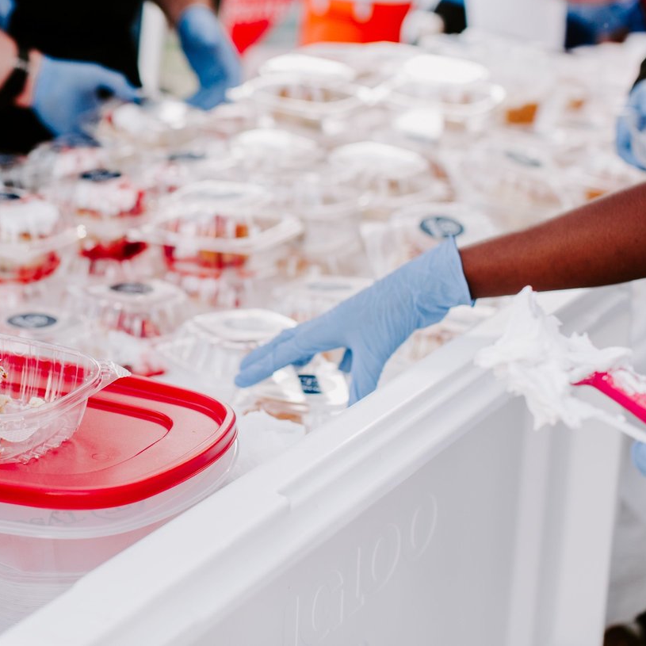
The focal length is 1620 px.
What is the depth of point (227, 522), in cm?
90.5
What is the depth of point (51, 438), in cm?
101.0
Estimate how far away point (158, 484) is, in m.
0.964
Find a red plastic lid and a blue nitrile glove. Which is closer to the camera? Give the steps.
Red plastic lid: pixel (61, 479), depth ≈ 96.5 cm
Blue nitrile glove: pixel (368, 322), depth ≈ 116.2 cm
Compare the depths: 96.5 < 116.2
Closer to the camera: red plastic lid
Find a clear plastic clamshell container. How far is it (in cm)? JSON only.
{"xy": [23, 413], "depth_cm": 97.5}
